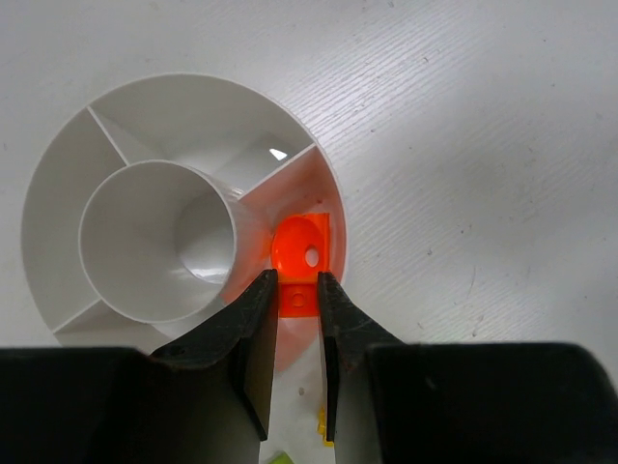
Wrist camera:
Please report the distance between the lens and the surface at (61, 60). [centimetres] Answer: 26.2 cm
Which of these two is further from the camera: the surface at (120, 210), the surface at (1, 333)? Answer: The surface at (1, 333)
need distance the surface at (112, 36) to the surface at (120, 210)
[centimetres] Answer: 17.7 cm
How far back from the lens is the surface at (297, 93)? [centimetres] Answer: 25.7 cm
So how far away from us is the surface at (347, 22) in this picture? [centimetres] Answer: 25.5 cm
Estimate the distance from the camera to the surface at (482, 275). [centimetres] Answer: 25.5 cm
